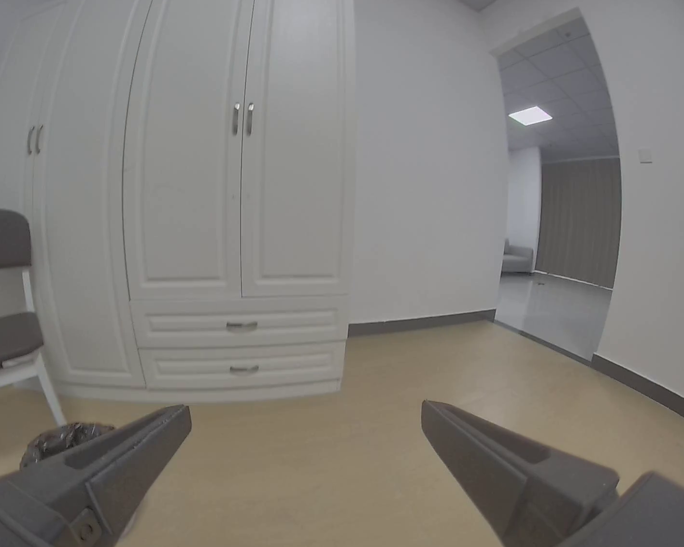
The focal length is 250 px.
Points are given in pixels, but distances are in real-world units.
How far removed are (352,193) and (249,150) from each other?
38.2 cm

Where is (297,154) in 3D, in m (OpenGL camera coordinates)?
(-0.138, 0.400, -0.788)

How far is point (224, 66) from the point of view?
637 millimetres

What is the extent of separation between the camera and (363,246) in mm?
1541

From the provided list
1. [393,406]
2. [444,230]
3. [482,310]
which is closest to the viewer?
[393,406]

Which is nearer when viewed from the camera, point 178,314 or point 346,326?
point 178,314

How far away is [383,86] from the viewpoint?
138.8cm

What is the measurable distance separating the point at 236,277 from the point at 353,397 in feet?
2.271

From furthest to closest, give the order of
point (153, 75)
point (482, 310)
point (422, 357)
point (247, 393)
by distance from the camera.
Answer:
point (482, 310), point (422, 357), point (247, 393), point (153, 75)

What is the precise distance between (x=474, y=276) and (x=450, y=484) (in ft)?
5.448

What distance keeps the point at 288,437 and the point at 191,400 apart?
0.418 meters

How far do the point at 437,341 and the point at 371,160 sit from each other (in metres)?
1.226

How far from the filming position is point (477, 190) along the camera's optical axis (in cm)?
180.5

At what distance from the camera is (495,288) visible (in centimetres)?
209.0

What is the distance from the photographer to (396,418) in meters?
0.887

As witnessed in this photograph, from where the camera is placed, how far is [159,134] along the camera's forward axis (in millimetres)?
609

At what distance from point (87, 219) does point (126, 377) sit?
0.603m

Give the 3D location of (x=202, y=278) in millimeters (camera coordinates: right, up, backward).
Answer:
(-459, -13, -746)

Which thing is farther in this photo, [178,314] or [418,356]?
[418,356]

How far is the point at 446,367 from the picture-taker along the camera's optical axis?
130.7cm

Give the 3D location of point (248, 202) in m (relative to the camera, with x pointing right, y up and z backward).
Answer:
(-0.297, 0.234, -0.760)

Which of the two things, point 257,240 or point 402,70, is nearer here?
point 257,240

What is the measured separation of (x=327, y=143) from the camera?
81.6 cm
